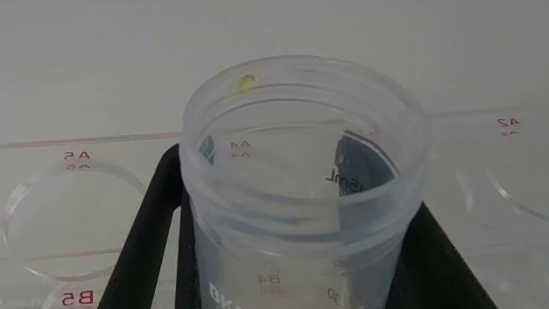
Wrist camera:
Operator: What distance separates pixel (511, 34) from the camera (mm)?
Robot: about 334 mm
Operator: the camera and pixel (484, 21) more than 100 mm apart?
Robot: yes
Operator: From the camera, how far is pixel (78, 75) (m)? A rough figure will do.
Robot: about 0.28 m
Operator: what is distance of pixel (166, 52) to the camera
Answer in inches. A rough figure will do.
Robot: about 12 in
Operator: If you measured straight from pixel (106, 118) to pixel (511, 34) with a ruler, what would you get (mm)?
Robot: about 231 mm
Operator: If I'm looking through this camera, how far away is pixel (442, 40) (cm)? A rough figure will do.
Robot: about 32 cm
